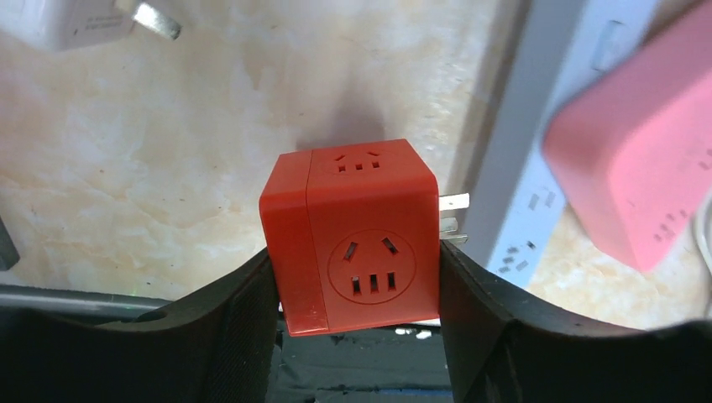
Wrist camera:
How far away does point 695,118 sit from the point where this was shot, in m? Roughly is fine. That's 0.14 meters.
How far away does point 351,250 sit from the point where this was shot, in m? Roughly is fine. That's 0.12 meters.
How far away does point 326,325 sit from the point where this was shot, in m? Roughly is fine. That's 0.13 meters.
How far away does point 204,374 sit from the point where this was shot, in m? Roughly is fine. That's 0.07 meters.
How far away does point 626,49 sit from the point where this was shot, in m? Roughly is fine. That's 0.15 meters.
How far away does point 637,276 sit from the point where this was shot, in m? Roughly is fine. That's 0.26 meters.
